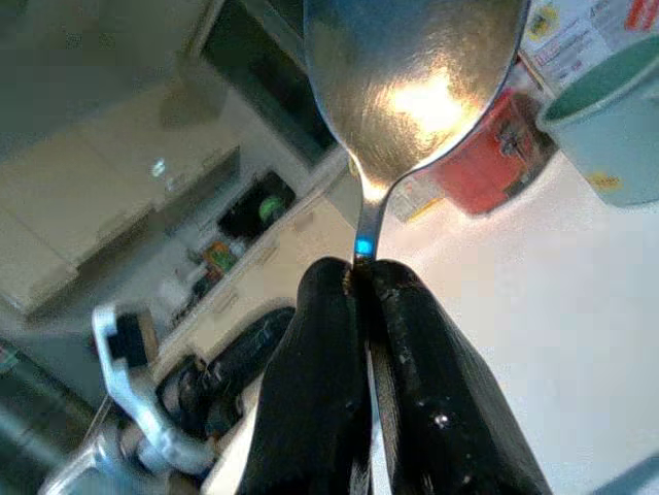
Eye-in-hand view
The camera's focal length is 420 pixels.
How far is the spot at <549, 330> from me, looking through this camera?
About 0.252 metres from the camera.
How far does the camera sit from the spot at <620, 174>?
Roughly 0.269 metres from the viewpoint.
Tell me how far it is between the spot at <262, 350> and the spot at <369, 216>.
I'd say 0.161 metres.
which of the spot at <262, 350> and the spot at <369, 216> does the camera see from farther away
The spot at <262, 350> is more distant.
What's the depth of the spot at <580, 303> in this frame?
0.251 metres, roughly.
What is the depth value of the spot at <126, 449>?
Looks like 0.244 metres.
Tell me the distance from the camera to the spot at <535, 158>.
It's roughly 0.426 metres from the lens.
